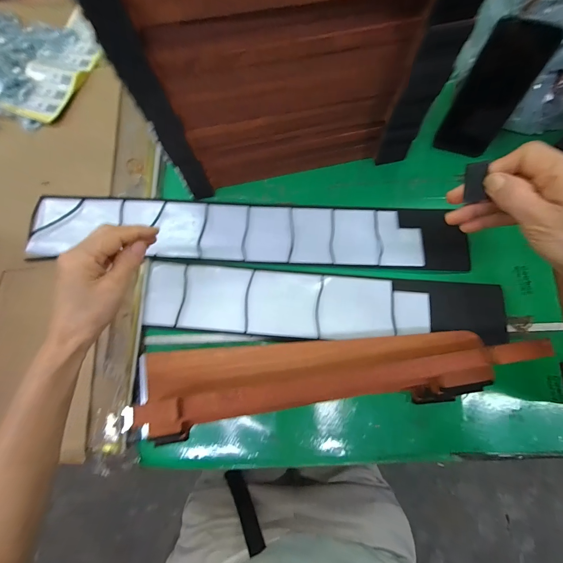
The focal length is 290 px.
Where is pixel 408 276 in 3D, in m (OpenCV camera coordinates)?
(0.180, -0.007, 0.413)

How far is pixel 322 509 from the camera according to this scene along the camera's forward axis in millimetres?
439

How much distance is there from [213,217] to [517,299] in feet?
1.480

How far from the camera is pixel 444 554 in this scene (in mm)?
874

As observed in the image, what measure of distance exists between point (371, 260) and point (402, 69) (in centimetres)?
22.7

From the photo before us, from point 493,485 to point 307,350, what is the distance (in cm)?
106.2

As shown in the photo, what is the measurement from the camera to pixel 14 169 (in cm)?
49.8

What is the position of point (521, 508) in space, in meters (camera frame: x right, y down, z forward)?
(0.735, 0.697, 0.888)

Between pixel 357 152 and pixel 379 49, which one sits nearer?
pixel 379 49

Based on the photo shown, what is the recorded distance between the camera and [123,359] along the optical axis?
1.278 ft

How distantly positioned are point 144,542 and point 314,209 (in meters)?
1.136

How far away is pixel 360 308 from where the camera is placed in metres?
0.400

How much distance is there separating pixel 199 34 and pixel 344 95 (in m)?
0.183

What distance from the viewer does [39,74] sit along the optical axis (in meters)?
0.501

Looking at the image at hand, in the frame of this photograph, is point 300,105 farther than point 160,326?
No

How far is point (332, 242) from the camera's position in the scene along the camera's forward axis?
43.0 centimetres

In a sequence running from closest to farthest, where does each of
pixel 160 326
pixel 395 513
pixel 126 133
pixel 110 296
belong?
pixel 110 296 < pixel 160 326 < pixel 395 513 < pixel 126 133

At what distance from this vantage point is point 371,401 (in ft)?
1.294

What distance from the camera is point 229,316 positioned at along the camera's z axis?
1.312 feet

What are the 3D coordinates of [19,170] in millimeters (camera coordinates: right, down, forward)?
(-451, -191, 499)

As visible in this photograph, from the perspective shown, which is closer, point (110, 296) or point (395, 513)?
point (110, 296)

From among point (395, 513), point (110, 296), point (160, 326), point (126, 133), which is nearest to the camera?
point (110, 296)

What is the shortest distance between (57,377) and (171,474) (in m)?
0.962
